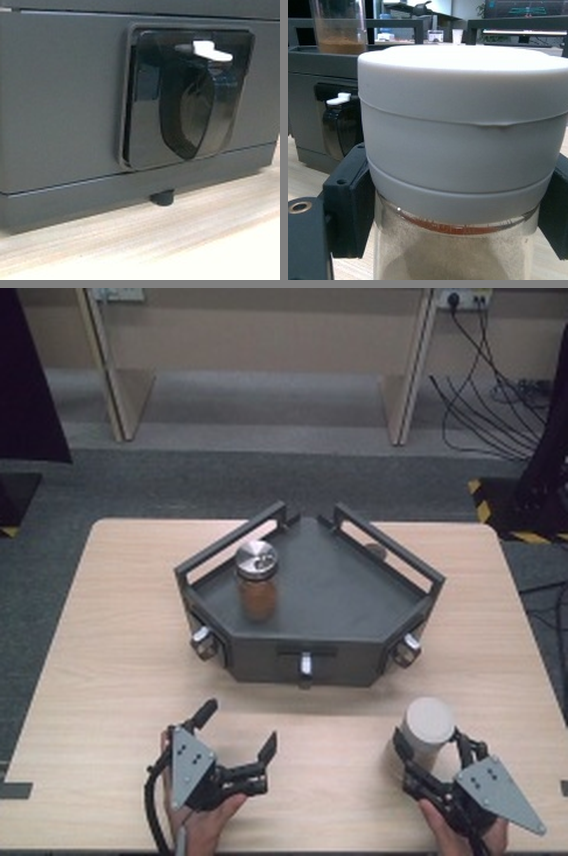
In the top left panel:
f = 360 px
Operator: please estimate depth for point (128, 112)
Answer in inches.
Robot: About 7.6 inches
Operator: Need the farther of point (261, 59) and point (117, 59) from the camera.
Robot: Point (261, 59)
Operator: what depth is the dark grey tray stand at pixel (56, 87) at
Answer in inches.
Robot: About 6.6 inches
Operator: what's the real distance point (128, 112) to the dark grey tray stand at pixel (56, 87)
Answer in inches.
Robot: About 1.7 inches
Operator: How far does the camera sit from point (15, 56)? Answer in inches.
Robot: About 6.0 inches
Operator: So is point (97, 149) further from the camera than 20 inches, would you say? (yes/no)
Robot: No
